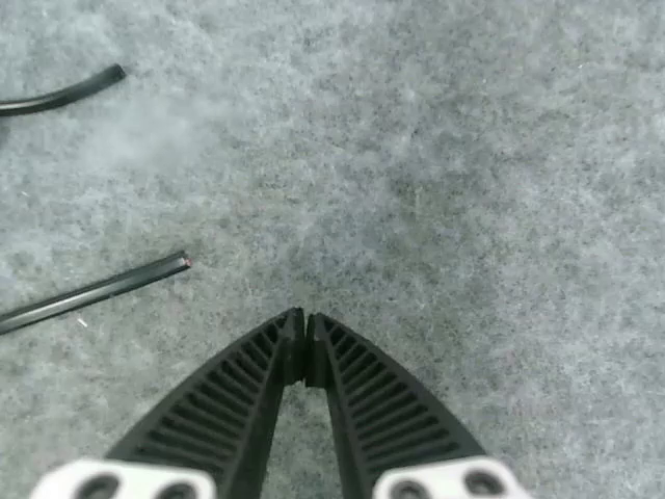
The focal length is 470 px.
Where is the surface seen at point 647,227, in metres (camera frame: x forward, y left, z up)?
(0.153, -0.099, 0.007)

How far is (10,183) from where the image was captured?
134 millimetres

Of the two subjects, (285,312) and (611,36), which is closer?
(285,312)

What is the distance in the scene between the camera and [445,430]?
0.09m

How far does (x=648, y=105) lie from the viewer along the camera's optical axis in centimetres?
15.8

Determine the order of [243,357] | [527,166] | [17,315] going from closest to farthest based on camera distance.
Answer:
[243,357] → [17,315] → [527,166]

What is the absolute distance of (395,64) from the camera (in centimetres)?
14.9

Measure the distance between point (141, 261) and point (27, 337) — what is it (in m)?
0.04

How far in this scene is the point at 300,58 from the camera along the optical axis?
146 mm

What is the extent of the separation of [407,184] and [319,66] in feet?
0.15

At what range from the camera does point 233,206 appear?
0.459 ft

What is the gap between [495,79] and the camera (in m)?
0.15

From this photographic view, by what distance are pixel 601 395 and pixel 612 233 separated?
0.05 meters

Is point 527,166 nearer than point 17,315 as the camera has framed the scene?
No

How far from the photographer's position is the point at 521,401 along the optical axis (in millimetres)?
144

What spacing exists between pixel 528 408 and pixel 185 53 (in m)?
0.15

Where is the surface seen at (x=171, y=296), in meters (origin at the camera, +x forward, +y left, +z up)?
(0.136, 0.049, -0.014)
